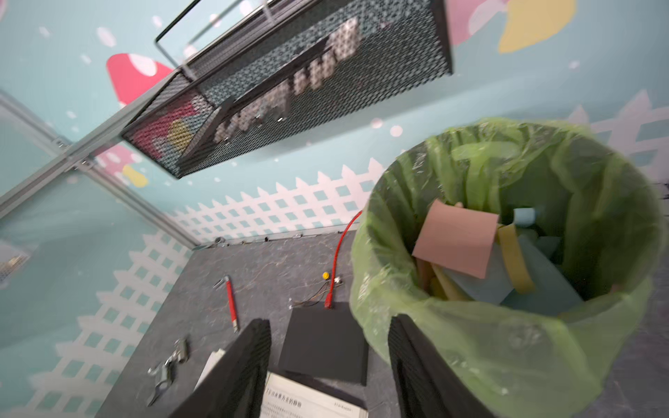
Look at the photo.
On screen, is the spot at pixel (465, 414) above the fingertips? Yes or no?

No.

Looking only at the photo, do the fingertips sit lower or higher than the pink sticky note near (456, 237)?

In the photo, the fingertips appear lower than the pink sticky note near (456, 237).

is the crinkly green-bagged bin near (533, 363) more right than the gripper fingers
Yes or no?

yes

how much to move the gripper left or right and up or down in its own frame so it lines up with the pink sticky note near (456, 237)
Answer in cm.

Go 14.9 centimeters right and 7.0 centimeters down.

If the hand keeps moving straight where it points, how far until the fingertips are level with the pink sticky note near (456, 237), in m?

That'd be 0.170 meters.

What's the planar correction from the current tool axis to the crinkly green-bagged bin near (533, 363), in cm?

It's 12.2 centimeters right and 5.5 centimeters down.

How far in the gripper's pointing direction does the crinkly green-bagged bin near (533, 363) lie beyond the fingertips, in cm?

2.4 centimeters more.

